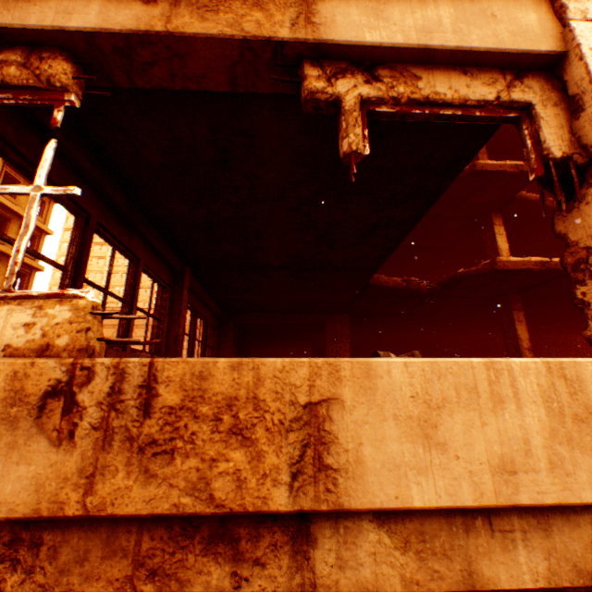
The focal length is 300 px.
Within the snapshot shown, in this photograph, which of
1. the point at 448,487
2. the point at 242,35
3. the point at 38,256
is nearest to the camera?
the point at 448,487

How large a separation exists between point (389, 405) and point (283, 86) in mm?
2633

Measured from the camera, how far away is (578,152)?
7.20 ft

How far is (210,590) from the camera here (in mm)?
1340

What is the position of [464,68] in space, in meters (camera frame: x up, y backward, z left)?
(1.83, -2.39, -1.36)

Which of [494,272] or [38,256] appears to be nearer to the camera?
[38,256]

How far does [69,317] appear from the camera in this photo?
5.46 feet

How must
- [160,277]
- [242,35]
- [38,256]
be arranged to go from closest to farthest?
[242,35]
[38,256]
[160,277]

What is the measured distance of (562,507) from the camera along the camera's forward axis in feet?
4.94

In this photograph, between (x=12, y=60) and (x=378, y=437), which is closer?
(x=378, y=437)

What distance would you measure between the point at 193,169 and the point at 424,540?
13.9 feet

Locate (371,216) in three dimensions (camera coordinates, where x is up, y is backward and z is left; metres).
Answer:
(1.34, -5.02, -1.28)

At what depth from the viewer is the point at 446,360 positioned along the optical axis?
1569 millimetres

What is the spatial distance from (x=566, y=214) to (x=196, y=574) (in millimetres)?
3317

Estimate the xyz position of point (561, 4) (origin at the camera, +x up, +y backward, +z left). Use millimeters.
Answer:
(2349, -2383, -2133)

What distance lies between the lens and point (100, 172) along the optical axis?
3.72 metres

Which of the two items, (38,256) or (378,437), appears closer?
(378,437)

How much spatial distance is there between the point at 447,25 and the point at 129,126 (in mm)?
3150

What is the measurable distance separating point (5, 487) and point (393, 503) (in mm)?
1742

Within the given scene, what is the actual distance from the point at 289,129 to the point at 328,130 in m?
0.43

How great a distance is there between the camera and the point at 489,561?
1.42 m

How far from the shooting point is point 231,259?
22.0 feet

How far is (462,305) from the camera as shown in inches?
427
